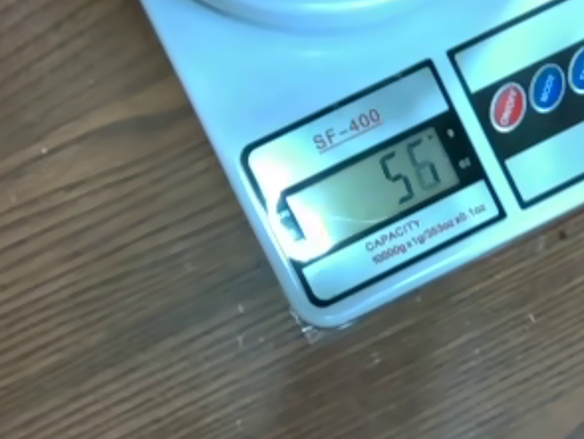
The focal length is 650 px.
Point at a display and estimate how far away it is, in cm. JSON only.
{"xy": [348, 201], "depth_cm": 20.3}
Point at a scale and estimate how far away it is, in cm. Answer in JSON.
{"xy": [438, 90], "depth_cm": 20.4}
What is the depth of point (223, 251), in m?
0.219
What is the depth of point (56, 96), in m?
0.222
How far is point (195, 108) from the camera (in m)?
0.202
